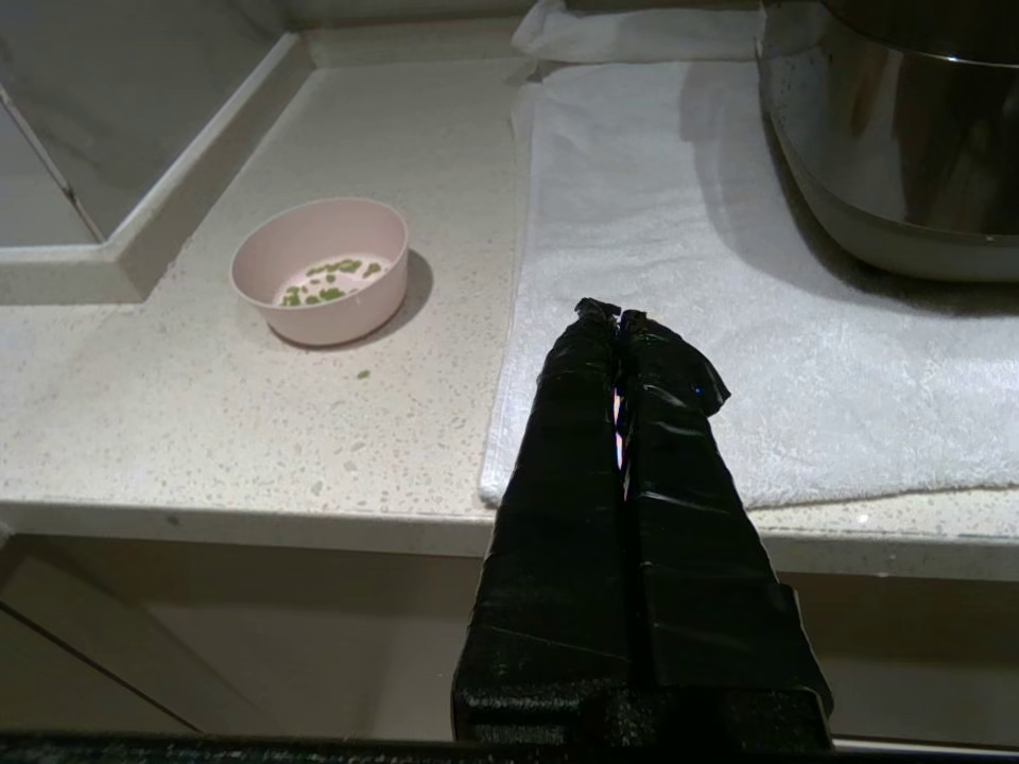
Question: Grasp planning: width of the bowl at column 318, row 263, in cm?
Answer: Approx. 12.2 cm.

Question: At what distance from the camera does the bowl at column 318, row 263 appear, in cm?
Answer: Approx. 52.0 cm.

